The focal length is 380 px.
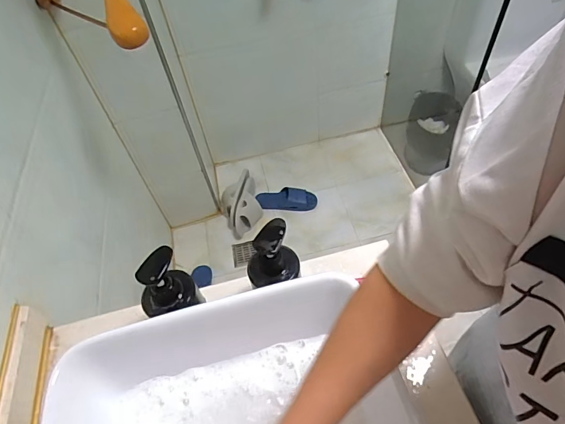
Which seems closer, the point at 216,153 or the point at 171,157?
the point at 171,157

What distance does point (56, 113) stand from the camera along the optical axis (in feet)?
3.461

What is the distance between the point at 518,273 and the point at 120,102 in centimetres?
118.0

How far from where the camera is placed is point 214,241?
163.8cm

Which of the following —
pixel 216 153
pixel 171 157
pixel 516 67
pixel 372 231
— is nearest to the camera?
pixel 516 67

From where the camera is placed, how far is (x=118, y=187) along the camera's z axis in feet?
4.410

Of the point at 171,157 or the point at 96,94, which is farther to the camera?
the point at 171,157

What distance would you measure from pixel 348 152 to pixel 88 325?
4.958 feet

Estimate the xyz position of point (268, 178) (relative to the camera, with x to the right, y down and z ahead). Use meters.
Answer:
(-0.065, -0.157, 1.766)

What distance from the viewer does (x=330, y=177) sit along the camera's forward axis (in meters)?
1.821

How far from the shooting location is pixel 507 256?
23.7 centimetres

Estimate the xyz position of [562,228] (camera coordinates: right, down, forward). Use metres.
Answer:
(0.154, 0.009, 0.210)

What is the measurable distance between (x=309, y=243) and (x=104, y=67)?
942 mm

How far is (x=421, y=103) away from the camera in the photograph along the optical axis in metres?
1.750

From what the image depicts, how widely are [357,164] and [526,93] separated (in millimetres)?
1670

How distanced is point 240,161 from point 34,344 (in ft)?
4.601

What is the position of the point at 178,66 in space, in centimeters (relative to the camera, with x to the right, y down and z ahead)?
(-39.6, -55.6, 144.8)

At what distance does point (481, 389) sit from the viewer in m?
0.494

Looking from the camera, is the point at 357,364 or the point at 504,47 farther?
the point at 504,47

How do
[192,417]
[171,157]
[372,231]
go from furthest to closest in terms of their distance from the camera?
[372,231] → [171,157] → [192,417]

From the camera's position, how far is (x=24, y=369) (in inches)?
21.63

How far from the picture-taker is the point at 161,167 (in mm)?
1405
